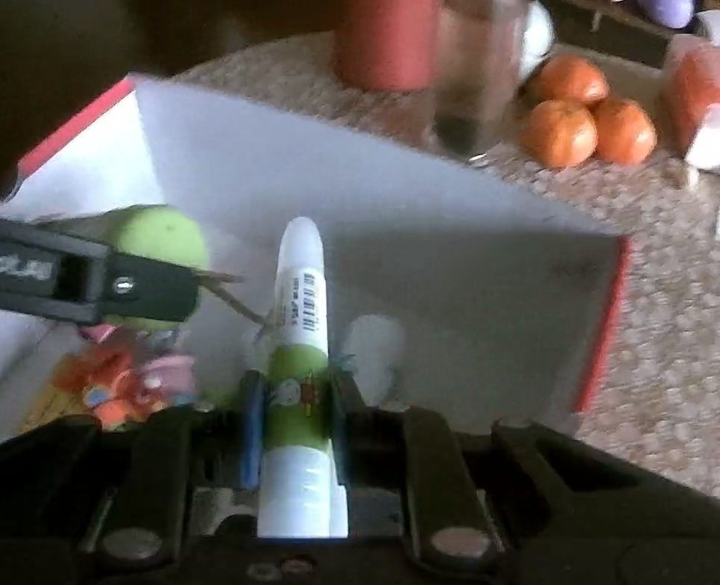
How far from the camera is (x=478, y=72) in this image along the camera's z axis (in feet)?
1.099

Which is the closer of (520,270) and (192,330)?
(520,270)

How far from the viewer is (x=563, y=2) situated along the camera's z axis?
4.792ft

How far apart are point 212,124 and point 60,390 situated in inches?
6.37

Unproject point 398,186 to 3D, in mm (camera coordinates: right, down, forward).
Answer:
(18, -49, 255)

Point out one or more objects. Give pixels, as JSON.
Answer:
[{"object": "green cap", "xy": [161, 243]}]

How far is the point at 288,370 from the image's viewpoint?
0.132 meters

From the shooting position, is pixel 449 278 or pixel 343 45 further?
pixel 343 45

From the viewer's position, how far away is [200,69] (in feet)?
1.597

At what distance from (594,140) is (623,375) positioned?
18.5cm

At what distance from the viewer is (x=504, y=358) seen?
296 mm

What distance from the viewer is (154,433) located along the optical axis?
0.082 m

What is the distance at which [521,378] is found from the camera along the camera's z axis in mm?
289

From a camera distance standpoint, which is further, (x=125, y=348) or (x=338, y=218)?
(x=338, y=218)

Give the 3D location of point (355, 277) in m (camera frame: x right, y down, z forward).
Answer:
(-0.003, -0.008, 0.317)

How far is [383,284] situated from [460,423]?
0.087m

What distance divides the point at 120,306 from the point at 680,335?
0.315 metres

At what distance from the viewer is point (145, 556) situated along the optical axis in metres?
0.053
